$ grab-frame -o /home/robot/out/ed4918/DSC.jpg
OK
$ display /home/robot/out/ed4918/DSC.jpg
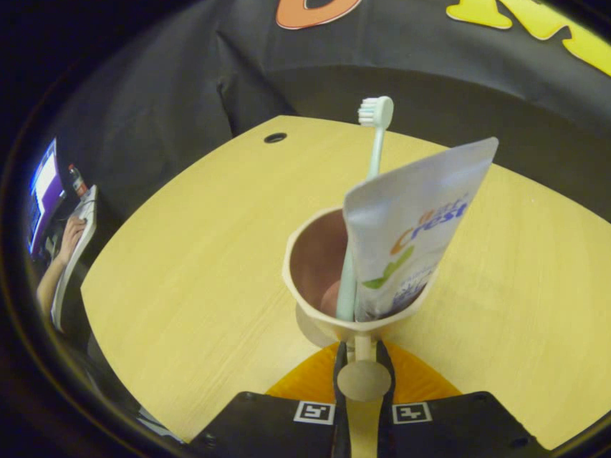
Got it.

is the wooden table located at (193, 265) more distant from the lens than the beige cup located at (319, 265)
yes
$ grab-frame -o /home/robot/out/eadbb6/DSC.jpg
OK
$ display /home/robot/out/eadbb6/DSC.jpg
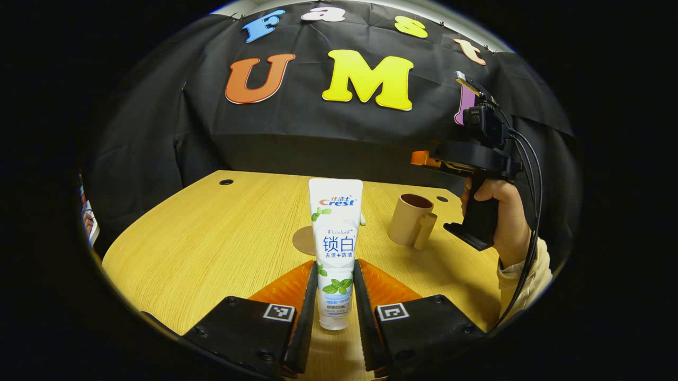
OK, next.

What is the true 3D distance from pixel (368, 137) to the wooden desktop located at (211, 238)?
57.4 centimetres
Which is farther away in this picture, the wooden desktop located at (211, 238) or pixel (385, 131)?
pixel (385, 131)
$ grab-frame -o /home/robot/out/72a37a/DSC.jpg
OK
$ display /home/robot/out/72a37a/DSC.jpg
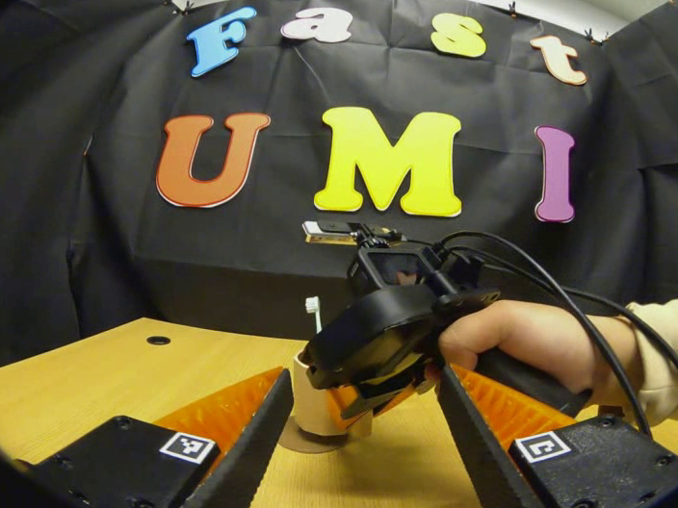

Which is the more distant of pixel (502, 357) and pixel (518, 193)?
pixel (518, 193)
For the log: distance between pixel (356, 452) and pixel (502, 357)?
22.6 centimetres
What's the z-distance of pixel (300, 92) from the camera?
68.1 centimetres
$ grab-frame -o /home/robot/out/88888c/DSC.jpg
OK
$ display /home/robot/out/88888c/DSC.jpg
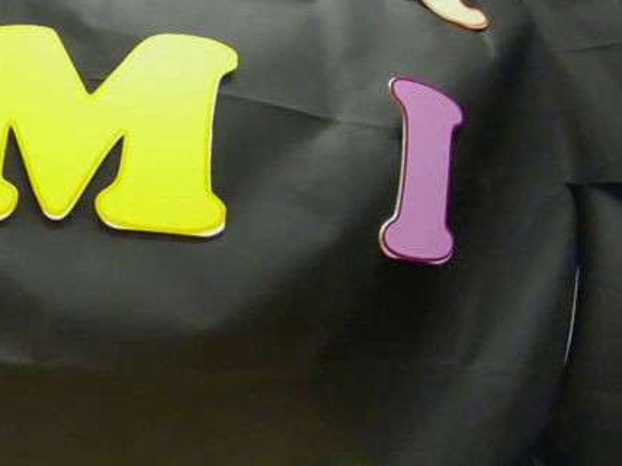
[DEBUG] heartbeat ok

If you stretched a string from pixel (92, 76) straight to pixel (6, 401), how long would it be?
42.9 centimetres
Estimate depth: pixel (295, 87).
60.5 centimetres
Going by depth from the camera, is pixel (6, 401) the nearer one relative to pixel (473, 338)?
yes
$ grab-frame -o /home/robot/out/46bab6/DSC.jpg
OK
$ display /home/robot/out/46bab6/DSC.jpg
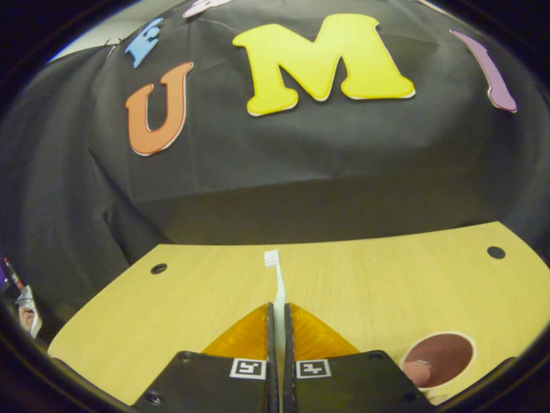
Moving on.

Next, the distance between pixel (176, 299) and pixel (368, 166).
51.5 centimetres
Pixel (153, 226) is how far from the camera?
63.7 centimetres
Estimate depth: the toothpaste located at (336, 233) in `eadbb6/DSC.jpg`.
11.7 centimetres
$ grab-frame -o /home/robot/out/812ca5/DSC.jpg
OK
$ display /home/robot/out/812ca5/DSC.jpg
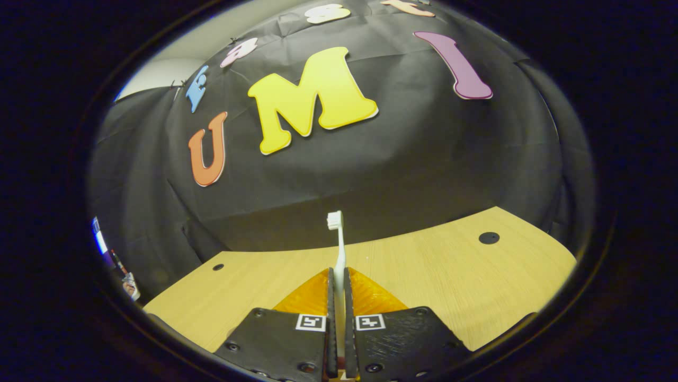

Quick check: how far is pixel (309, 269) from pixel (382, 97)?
53.0 centimetres
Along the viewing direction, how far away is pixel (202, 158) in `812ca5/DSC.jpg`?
53.9 centimetres
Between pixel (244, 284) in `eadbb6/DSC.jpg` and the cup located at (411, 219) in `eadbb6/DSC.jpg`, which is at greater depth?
the cup located at (411, 219) in `eadbb6/DSC.jpg`
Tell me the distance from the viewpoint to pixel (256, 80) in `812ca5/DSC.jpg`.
41.2 centimetres
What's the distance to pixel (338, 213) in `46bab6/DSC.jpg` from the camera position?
44.6 centimetres
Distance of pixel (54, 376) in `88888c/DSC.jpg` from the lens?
39.1 centimetres
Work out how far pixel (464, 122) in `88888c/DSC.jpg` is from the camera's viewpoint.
69.7 centimetres
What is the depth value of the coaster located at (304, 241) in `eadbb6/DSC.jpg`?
29.0 centimetres
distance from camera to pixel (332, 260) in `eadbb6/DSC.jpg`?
11.9 centimetres
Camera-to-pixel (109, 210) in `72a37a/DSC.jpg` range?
60.1 centimetres
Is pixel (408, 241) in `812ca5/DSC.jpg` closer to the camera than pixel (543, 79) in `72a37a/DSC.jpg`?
yes
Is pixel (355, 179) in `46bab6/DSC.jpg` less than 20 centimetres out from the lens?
no
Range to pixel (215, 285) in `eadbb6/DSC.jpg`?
15.6 centimetres
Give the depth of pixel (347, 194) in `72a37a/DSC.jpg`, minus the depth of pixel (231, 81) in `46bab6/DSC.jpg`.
27.1 centimetres
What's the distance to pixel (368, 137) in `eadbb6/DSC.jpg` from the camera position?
56.6 centimetres
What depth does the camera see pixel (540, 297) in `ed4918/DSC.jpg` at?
15.2 centimetres
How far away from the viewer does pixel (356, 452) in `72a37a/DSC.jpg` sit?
26.4 centimetres
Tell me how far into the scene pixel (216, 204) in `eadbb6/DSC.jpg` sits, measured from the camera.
35.0 centimetres
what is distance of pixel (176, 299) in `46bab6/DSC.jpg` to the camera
35.8 centimetres
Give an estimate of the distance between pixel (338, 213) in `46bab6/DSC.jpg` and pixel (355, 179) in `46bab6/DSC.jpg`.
9.9 centimetres
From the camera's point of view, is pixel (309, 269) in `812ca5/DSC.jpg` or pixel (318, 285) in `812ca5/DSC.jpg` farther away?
pixel (309, 269) in `812ca5/DSC.jpg`
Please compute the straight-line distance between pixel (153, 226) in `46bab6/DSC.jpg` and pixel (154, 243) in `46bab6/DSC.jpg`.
9.4 centimetres
